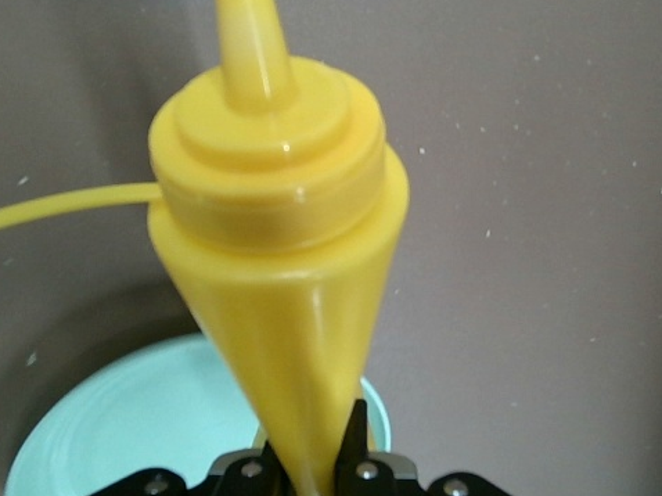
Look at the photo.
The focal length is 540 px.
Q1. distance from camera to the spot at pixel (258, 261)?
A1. 8.6 centimeters.

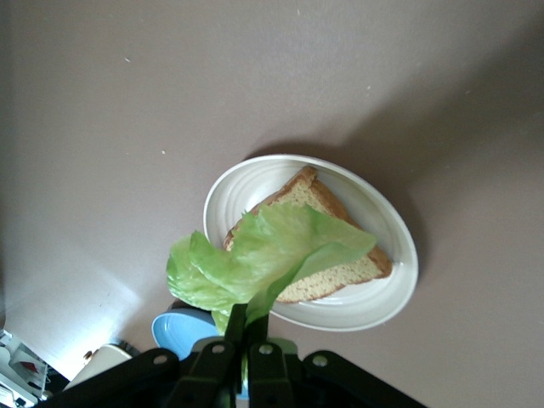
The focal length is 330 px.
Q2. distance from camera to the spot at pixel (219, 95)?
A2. 27.3 centimeters.

